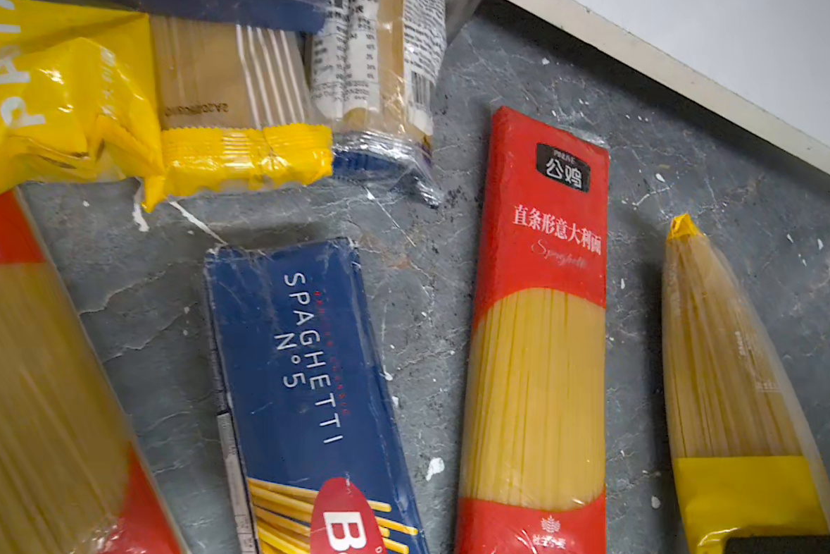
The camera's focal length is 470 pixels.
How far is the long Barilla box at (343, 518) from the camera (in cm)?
19.3
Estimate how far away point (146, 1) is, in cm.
19.1
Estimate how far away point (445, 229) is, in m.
0.28
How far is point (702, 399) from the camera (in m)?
0.28
